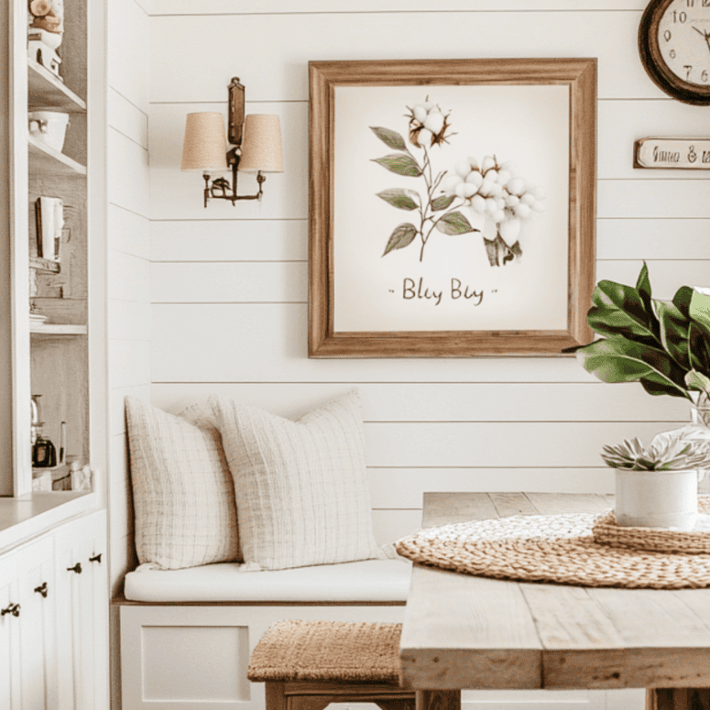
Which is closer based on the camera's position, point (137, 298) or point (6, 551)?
point (6, 551)

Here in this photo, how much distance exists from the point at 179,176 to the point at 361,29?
74 cm

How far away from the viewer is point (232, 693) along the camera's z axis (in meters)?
2.81

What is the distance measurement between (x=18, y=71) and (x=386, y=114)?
1319mm

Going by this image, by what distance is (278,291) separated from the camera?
3.19 metres

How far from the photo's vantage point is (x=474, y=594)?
1.29 m

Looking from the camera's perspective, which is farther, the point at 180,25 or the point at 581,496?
the point at 180,25

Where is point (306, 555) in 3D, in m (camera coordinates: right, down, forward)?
(-0.14, 0.58, 2.87)

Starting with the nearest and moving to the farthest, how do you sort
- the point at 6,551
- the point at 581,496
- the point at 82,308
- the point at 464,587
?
the point at 464,587 < the point at 6,551 < the point at 581,496 < the point at 82,308

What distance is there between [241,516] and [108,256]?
0.83 metres

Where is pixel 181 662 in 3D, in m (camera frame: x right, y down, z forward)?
(-0.49, 0.87, 2.81)

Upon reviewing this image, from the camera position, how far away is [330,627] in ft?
6.53

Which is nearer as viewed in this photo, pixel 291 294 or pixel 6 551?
pixel 6 551

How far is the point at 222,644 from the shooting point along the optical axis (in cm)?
279

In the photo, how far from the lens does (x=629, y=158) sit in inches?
124

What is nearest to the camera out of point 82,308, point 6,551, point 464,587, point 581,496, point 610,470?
point 464,587

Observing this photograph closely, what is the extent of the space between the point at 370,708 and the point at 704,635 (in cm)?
190

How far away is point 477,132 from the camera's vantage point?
10.3ft

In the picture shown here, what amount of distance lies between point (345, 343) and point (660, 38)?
4.49 feet

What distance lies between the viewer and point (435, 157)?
3.15 meters

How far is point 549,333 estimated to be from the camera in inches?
123

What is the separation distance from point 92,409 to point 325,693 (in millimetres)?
1192

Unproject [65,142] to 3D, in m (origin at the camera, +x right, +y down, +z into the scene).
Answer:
(-0.78, -0.58, 2.71)
